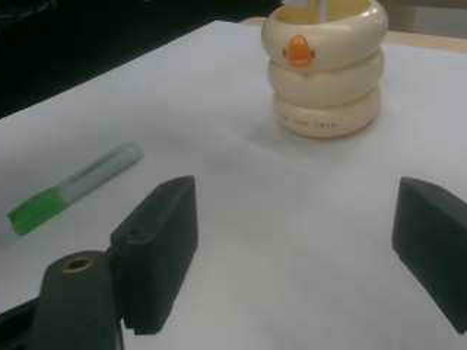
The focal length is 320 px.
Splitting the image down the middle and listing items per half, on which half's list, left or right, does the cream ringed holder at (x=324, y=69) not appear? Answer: left
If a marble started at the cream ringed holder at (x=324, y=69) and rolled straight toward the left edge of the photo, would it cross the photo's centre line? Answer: yes
